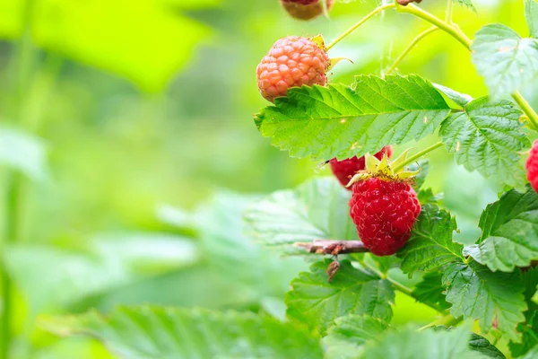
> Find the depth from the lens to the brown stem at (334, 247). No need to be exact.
11 inches from the camera.
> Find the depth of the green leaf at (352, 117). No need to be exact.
10 inches from the camera.
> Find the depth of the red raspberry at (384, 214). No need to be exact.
11 inches from the camera.
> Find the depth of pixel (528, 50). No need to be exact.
10 inches from the camera.
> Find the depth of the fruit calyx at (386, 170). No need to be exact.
11 inches from the camera.
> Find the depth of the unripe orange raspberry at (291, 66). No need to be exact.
11 inches from the camera.
